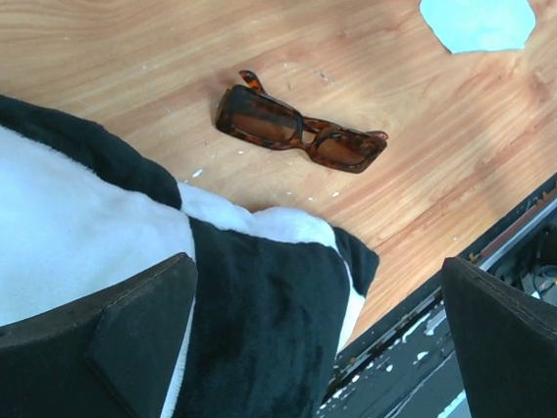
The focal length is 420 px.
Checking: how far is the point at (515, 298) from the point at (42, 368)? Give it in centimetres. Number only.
9.7

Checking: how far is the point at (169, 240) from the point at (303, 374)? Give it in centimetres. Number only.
9.8

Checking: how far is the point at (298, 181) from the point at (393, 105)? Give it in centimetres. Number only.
12.6

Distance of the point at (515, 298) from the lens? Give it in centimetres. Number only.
9.5

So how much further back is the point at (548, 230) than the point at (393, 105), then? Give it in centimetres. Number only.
10.0

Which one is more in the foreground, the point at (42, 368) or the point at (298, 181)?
point at (42, 368)

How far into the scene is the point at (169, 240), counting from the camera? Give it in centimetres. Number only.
20.0

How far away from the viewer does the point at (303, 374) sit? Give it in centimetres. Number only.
22.1

